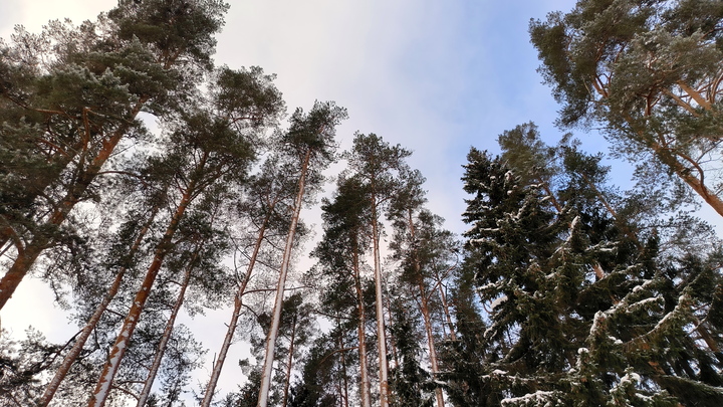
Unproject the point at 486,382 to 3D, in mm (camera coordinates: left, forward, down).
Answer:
(-3499, 9086, 5002)

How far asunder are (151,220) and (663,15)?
20.1 meters

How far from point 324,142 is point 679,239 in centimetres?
1389

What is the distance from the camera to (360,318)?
12094 millimetres

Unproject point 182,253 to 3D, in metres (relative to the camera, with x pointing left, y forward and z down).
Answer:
(6.50, 11.77, 1.82)

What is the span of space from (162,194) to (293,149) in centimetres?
597

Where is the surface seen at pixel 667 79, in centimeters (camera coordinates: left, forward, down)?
(-920, 977, -372)

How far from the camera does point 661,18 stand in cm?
1197

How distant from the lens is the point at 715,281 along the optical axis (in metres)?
7.46

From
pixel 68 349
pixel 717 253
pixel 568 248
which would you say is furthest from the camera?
pixel 68 349

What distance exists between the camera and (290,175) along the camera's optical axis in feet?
49.2

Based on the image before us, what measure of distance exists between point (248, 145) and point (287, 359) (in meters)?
13.3

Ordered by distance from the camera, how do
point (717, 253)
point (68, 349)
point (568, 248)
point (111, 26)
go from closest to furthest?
point (568, 248) → point (717, 253) → point (68, 349) → point (111, 26)

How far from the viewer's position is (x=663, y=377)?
586 centimetres

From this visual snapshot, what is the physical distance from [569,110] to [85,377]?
21.9 metres

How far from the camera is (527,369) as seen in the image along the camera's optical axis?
7.75m

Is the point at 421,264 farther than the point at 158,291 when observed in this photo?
Yes

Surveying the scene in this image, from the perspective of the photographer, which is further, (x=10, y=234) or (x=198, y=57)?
(x=198, y=57)

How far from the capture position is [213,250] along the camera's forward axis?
1185 centimetres

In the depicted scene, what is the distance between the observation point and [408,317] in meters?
14.6

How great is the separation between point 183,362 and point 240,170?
7983mm

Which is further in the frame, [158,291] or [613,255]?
[158,291]

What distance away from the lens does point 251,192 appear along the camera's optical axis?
572 inches
